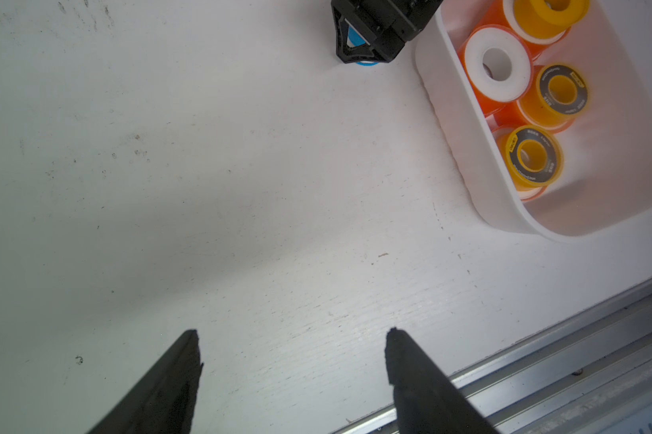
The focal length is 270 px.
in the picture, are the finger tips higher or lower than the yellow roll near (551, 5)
lower
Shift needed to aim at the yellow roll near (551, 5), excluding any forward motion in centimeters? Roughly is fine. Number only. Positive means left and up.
(-24, +12)
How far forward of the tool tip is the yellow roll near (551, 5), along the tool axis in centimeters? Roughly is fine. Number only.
24
